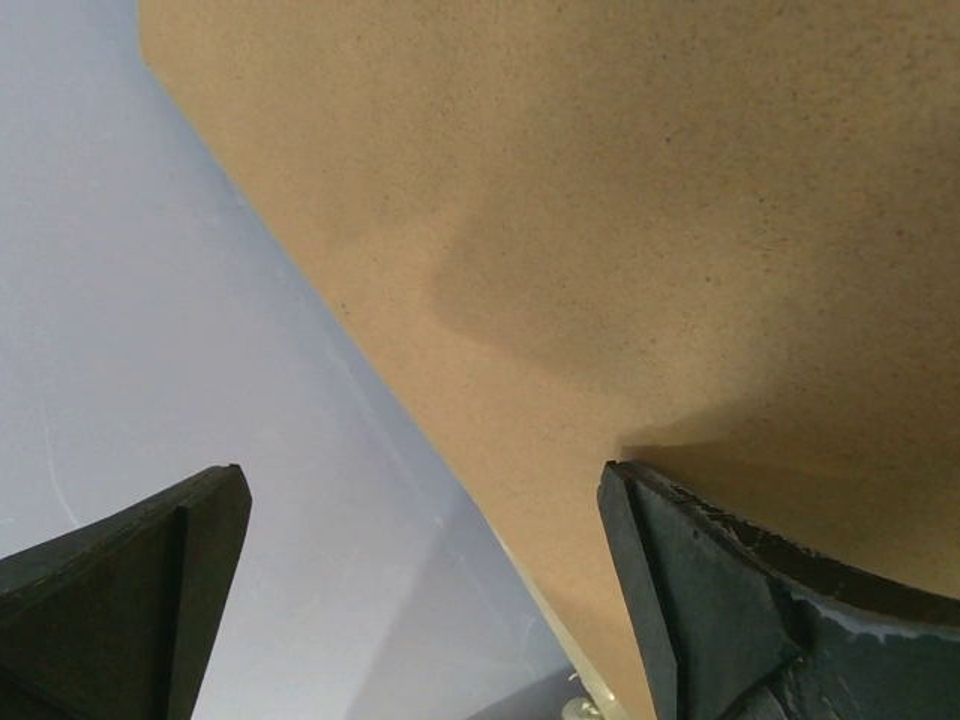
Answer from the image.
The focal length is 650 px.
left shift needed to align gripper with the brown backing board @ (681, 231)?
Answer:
No
